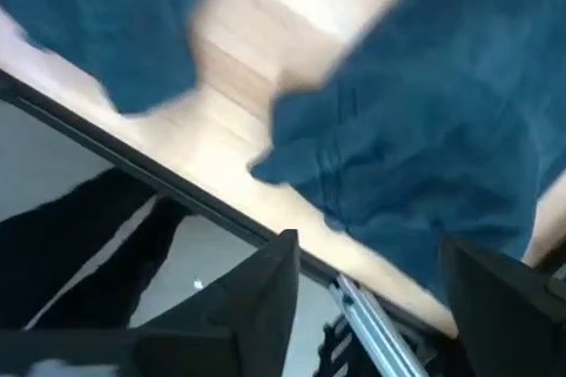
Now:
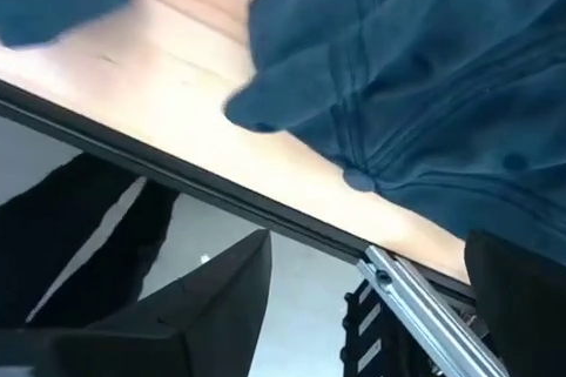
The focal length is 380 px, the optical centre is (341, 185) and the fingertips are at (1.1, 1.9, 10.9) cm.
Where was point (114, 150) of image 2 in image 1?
[157, 179]
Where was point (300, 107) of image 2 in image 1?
[299, 171]
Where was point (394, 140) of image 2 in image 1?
[360, 199]
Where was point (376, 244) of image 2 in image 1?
[344, 274]
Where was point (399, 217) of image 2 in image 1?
[363, 254]
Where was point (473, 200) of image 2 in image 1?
[412, 245]
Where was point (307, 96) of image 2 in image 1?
[303, 166]
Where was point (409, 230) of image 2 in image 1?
[369, 265]
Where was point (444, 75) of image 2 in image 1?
[394, 161]
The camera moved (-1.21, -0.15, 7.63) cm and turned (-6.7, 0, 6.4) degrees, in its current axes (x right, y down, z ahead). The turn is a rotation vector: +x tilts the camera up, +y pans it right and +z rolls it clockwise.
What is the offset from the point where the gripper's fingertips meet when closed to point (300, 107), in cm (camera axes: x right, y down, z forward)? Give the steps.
Same point in image 1: (299, 171)
Lens distortion: small
Corrected for the turn = (299, 171) rotated by (6.7, 0, -6.4) degrees = (295, 131)
Parallax in y = 131 − 107 = 24 px
Pixels from centre = 131 − 185 = -54 px
Depth = (focal length × move down − pixels from centre × move ahead) ÷ parallax = (380 × (-0.15) − (-54) × 7.63) ÷ 24 = (-57 − (-412.02)) ÷ 24 = 355.02 ÷ 24 = 14.8 cm
Right of the camera = (x − centre x) × depth ÷ focal length = (300 − 341) × 14.8 ÷ 380 = -1.6 cm
Down from the camera = (y − centre y) × depth ÷ focal length = (107 − 185) × 14.8 ÷ 380 = -3.0 cm
Offset = (right, down, depth) − fingertips = (-1.6, -3.0, 14.8) − (1.1, 1.9, 10.9) = (-2.7, -4.9, 3.9) cm
Between the fingers? no
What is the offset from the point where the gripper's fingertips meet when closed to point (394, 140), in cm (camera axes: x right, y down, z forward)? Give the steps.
Same point in image 1: (360, 199)
Lens distortion: small
Corrected for the turn = (360, 199) rotated by (6.7, 0, -6.4) degrees = (359, 152)
Parallax in x = 359 − 394 = -35 px
Pixels from centre = 359 − 341 = 18 px
Depth = (focal length × move right − pixels from centre × move ahead) ÷ parallax = (380 × (-1.21) − 18 × 7.63) ÷ (-35) = (-459.8 − 137.34) ÷ (-35) = -597.14 ÷ (-35) = 17.1 cm
Right of the camera = (x − centre x) × depth ÷ focal length = (394 − 341) × 17.1 ÷ 380 = 2.4 cm
Down from the camera = (y − centre y) × depth ÷ focal length = (140 − 185) × 17.1 ÷ 380 = -2.0 cm
Offset = (right, down, depth) − fingertips = (2.4, -2.0, 17.1) − (1.1, 1.9, 10.9) = (1.3, -3.9, 6.2) cm
Between the fingers? no
